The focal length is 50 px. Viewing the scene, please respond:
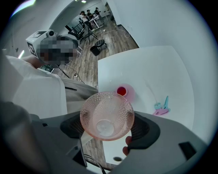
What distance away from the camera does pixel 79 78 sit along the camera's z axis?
5.446 ft

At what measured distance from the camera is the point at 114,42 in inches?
56.41

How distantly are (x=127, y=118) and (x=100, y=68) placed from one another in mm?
360

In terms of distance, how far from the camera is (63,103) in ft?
0.45

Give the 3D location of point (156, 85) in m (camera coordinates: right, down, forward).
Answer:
(0.244, -0.010, 0.208)

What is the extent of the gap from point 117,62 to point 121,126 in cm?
34.1

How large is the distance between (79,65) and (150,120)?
7.985ft

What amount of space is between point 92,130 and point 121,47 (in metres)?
1.76

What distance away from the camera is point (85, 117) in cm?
6.4

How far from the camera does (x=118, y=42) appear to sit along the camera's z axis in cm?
136.1

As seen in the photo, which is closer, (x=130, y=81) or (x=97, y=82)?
(x=130, y=81)

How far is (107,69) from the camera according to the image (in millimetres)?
340

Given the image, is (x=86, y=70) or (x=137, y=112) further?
(x=86, y=70)

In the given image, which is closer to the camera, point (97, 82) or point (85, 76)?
point (97, 82)

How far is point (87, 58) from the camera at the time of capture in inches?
69.87

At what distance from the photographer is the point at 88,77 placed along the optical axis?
59.56 inches

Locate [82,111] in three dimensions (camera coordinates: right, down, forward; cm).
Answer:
(-3.6, 3.4, 6.4)
